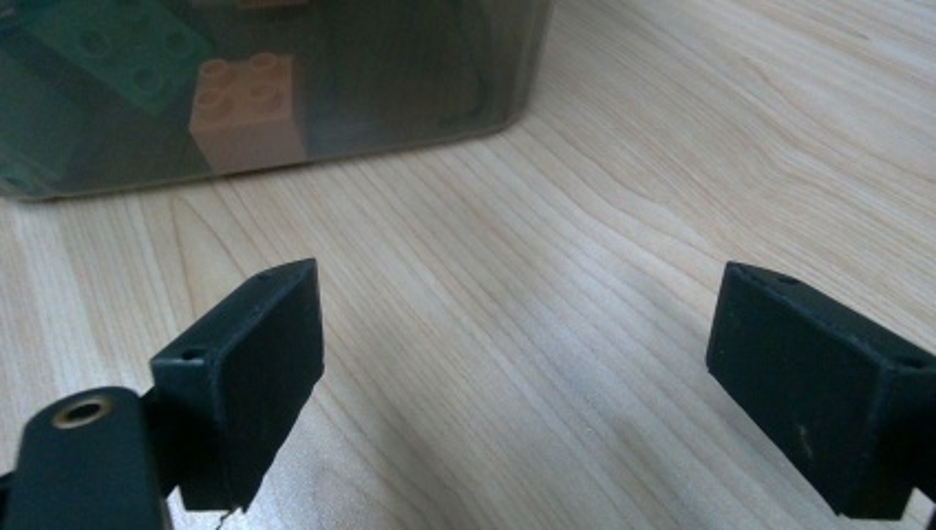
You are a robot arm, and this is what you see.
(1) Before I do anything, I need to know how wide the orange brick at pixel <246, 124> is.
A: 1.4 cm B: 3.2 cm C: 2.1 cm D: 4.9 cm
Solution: B
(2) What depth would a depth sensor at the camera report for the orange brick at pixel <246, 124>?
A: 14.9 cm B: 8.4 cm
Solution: A
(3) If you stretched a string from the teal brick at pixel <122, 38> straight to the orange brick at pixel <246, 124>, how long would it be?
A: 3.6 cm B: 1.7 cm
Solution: A
